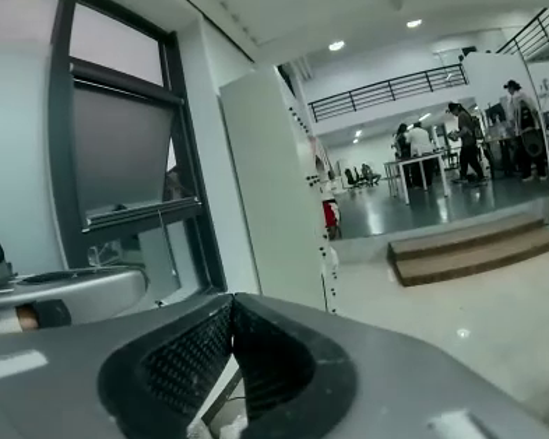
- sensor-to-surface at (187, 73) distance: 1.22 meters.
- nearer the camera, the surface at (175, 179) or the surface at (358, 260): The surface at (175, 179).
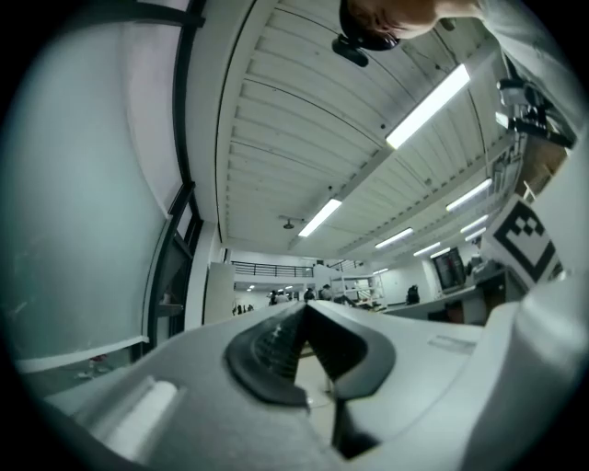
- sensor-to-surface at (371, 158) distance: 1.57 meters.
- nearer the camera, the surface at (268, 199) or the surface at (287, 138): The surface at (287, 138).
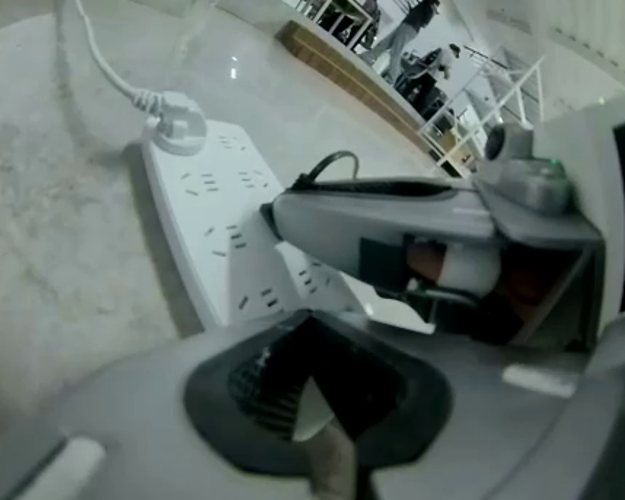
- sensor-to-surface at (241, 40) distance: 0.51 meters.
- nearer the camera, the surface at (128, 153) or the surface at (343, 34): The surface at (128, 153).
